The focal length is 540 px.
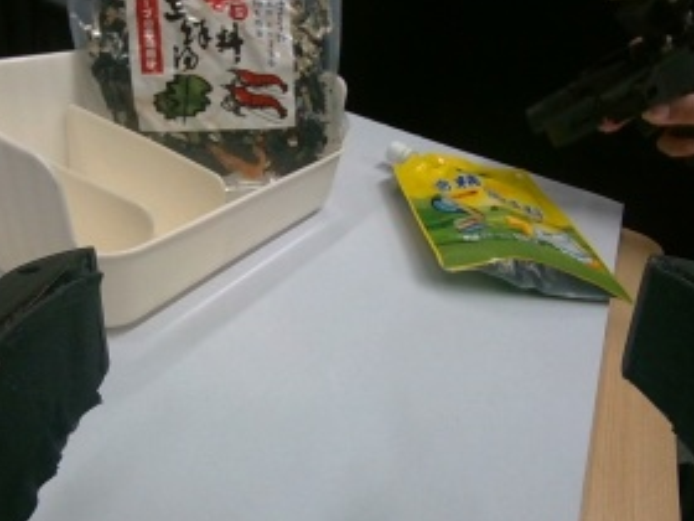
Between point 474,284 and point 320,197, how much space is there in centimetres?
12.2

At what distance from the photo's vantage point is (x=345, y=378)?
10.37 inches

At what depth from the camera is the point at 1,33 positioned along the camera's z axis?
5.875ft

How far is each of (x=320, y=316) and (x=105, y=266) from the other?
0.12 m

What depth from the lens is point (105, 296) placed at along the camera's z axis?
0.24 m

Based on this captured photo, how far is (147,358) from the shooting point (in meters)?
0.25

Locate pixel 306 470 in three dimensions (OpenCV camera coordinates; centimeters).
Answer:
(-1.7, 8.4, 21.6)

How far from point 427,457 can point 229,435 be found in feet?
0.28

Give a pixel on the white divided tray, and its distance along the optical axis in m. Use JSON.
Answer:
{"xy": [16, 192], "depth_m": 0.218}

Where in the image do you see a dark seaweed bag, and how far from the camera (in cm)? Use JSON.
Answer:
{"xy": [214, 58], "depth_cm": 32.1}

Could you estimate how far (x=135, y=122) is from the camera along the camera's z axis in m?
0.32

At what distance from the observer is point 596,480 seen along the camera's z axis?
25.9 cm

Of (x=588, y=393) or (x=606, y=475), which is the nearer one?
(x=606, y=475)

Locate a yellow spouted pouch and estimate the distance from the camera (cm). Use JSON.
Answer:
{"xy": [494, 212], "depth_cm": 41.3}

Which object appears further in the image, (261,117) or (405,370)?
(261,117)

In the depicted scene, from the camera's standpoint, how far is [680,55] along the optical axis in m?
0.41

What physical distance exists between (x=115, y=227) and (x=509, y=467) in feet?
0.69

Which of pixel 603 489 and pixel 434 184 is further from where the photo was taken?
pixel 434 184

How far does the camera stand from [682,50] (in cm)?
41.0

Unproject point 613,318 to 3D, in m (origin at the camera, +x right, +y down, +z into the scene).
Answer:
(0.178, 0.039, 0.371)
